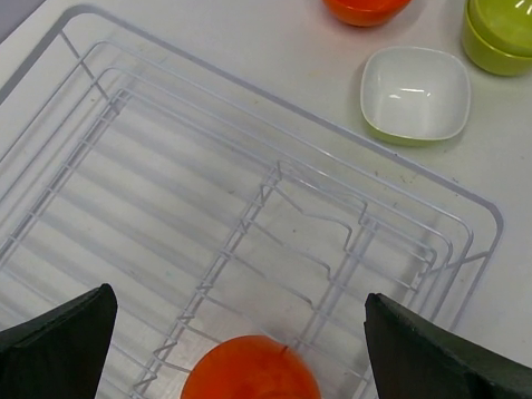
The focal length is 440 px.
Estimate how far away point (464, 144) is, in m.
0.45
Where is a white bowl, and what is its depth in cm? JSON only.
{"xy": [416, 94], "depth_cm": 45.6}
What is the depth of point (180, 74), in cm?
48.8
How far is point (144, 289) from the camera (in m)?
0.42
